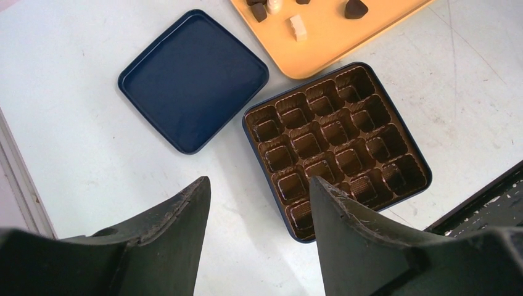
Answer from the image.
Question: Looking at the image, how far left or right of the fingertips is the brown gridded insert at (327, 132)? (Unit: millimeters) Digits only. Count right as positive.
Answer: 93

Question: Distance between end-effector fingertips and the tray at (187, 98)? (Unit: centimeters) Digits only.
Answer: 30.6

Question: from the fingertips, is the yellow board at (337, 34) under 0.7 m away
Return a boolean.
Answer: True

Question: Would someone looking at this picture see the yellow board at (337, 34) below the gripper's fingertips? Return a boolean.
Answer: False

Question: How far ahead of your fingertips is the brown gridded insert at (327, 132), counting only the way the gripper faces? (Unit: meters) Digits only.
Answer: 0.171

